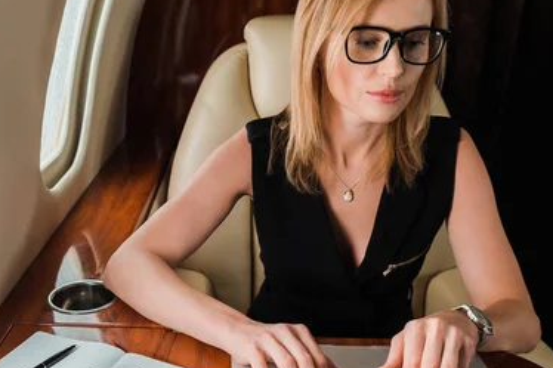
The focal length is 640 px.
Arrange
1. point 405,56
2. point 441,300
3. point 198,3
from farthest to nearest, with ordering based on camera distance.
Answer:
point 198,3
point 441,300
point 405,56

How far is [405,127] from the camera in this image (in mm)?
1305

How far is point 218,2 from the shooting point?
2.01 metres

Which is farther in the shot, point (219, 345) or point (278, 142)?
point (278, 142)

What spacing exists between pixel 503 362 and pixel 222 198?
1.83ft

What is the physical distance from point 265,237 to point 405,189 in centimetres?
29

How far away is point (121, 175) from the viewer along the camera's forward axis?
1.88m

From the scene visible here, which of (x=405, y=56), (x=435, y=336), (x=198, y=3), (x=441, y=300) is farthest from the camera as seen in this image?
(x=198, y=3)

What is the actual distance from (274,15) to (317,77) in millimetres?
745

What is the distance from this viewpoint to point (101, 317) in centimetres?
107

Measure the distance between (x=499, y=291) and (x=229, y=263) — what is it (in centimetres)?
68

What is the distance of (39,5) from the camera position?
3.51 ft

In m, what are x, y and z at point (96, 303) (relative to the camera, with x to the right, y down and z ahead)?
(-0.32, 0.21, 1.13)

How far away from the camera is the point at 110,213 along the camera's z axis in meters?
1.59

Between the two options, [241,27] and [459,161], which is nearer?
[459,161]

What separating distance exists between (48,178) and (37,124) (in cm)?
39

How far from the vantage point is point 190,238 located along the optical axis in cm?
117

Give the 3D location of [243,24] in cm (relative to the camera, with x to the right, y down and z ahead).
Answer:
(-11, -50, 203)

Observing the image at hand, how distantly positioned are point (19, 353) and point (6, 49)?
47cm

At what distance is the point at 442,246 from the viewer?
1.62 m

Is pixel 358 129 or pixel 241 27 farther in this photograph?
pixel 241 27

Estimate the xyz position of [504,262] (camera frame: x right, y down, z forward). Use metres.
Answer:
(0.40, 0.14, 1.15)

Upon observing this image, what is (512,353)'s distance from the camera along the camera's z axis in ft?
3.40
